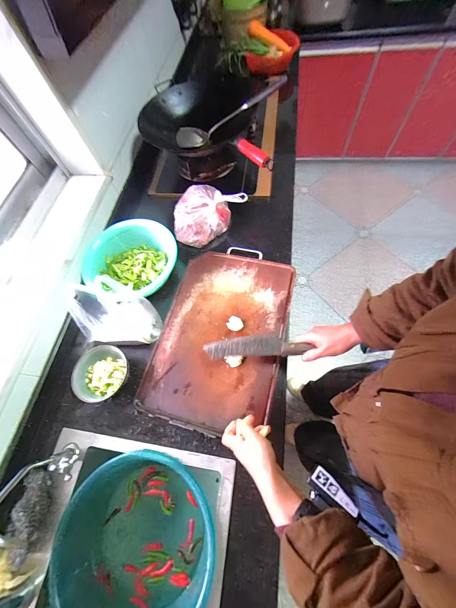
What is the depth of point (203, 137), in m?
0.756
